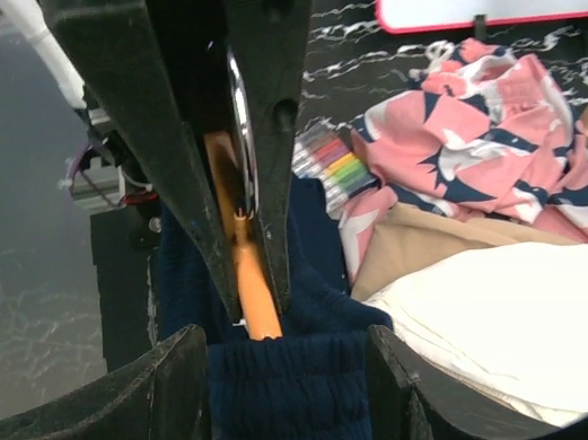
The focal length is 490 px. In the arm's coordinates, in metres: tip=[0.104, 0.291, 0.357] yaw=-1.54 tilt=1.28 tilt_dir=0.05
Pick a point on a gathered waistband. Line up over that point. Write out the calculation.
Gathered waistband: at (292, 429)
Going straight down, the gripper lands at: (285, 344)
Gap right in the image ≈ 0.002 m
Gap up in the image ≈ -0.026 m
Image right, in the arm's axes = (cos(yaw), sin(yaw)) = (cos(-1.54), sin(-1.54)) = (0.031, -1.000)
Image up, in the arm's axes = (-sin(yaw), cos(yaw)) = (1.000, 0.031)
Move = gap right · image right + gap up · image up = 0.002 · (0.031, -1.000) + (-0.026) · (1.000, 0.031) = (-0.026, -0.003) m
New position = tip + move = (0.104, 0.291) + (-0.026, -0.003) = (0.078, 0.288) m
Distance to move = √((-0.026)² + (-0.003)²) = 0.026 m
Lined up before the move (within 0.02 m)? 0.026 ≥ 0.02, so no
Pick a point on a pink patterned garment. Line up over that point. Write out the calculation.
Pink patterned garment: at (473, 124)
Going straight down, the gripper lands at: (285, 344)
Gap right in the image ≈ 0.174 m
Gap up in the image ≈ 0.306 m
Image right, in the arm's axes = (cos(yaw), sin(yaw)) = (cos(-1.54), sin(-1.54)) = (0.031, -1.000)
Image up, in the arm's axes = (-sin(yaw), cos(yaw)) = (1.000, 0.031)
Move = gap right · image right + gap up · image up = 0.174 · (0.031, -1.000) + 0.306 · (1.000, 0.031) = (0.311, -0.165) m
New position = tip + move = (0.104, 0.291) + (0.311, -0.165) = (0.415, 0.126) m
Distance to move = √(0.311² + (-0.165)²) = 0.352 m
Lined up before the move (within 0.02 m)? 0.352 ≥ 0.02, so no
